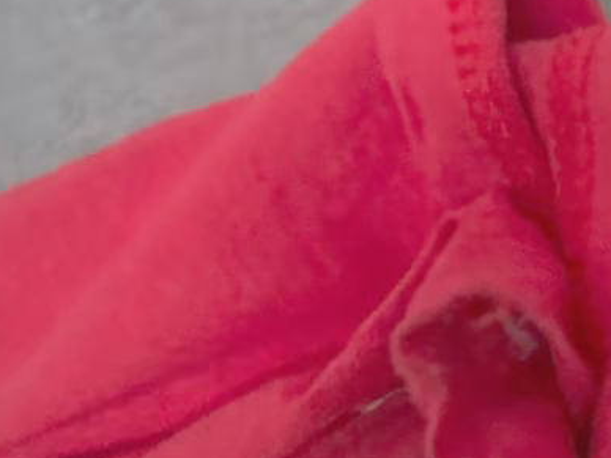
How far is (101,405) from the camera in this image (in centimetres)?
15.0

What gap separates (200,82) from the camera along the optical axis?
0.168 m

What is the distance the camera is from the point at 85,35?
0.186m

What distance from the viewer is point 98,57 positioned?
183mm
